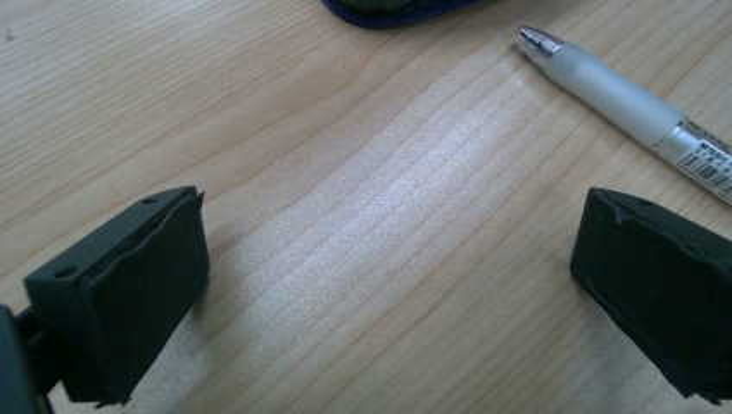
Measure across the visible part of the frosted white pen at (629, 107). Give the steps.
True size: about 1.2 cm
Opposite edges: (618, 125), (643, 88)
Apparent size = sqrt((643 - 618)^2 + (125 - 88)^2) = 45 px
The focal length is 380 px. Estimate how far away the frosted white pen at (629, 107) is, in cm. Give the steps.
Distance from the camera = focal length * true size / apparent size = 380 * 1.2 / 45 = 10.1 cm
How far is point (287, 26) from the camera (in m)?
0.130
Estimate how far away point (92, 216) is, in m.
0.102
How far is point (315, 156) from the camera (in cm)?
11.0
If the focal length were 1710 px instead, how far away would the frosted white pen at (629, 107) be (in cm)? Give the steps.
Distance from the camera = focal length * true size / apparent size = 1710 * 1.2 / 45 = 45.6 cm
